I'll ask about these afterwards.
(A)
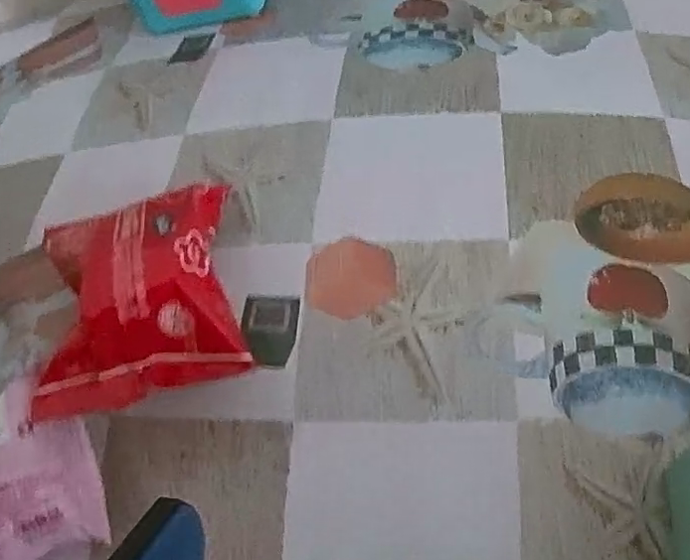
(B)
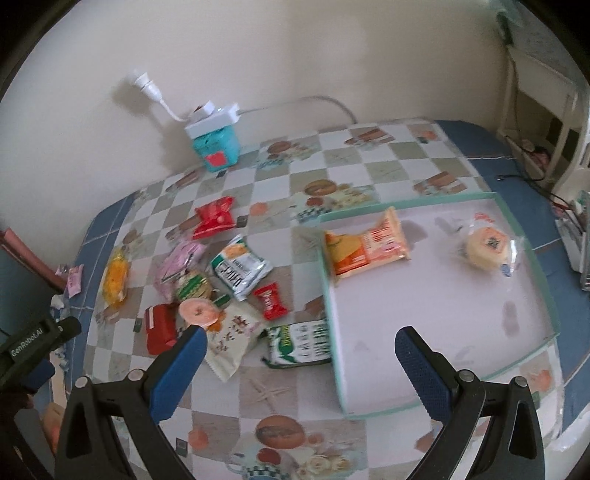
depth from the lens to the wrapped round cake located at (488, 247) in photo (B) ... 0.190m
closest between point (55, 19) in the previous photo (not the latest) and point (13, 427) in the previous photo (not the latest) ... point (13, 427) in the previous photo (not the latest)
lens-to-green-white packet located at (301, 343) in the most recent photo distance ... 0.207m
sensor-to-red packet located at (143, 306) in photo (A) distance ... 0.162m
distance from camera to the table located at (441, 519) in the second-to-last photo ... 0.155m
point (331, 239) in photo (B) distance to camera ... 0.245m
